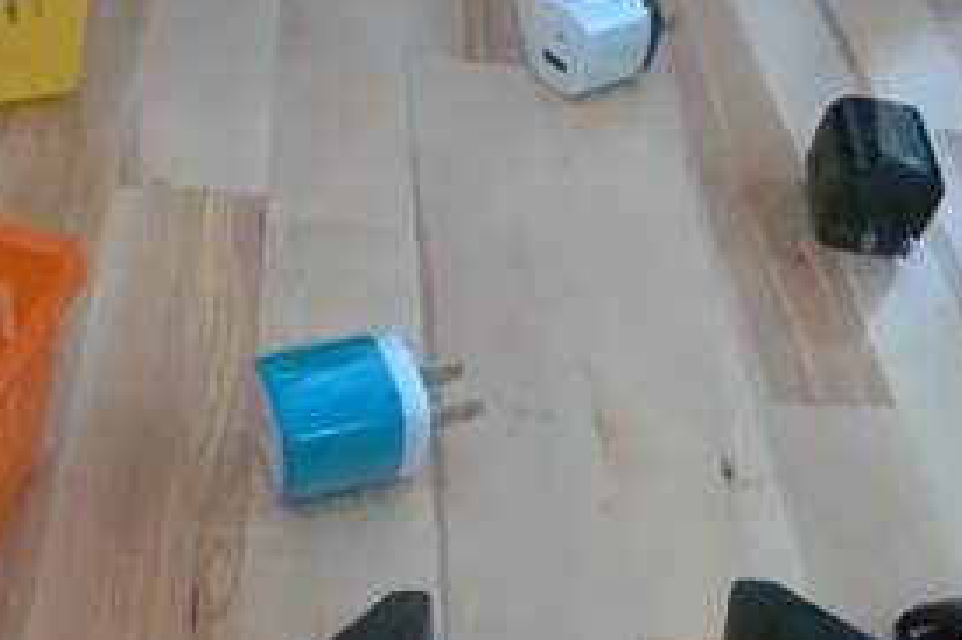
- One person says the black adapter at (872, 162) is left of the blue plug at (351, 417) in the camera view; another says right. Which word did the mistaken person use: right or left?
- Left.
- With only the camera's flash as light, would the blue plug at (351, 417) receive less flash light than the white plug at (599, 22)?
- No.
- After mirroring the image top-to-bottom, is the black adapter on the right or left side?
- Right.
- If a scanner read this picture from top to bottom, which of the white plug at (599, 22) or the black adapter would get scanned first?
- The white plug.
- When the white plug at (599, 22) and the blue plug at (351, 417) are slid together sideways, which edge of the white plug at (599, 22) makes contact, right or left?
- Left.
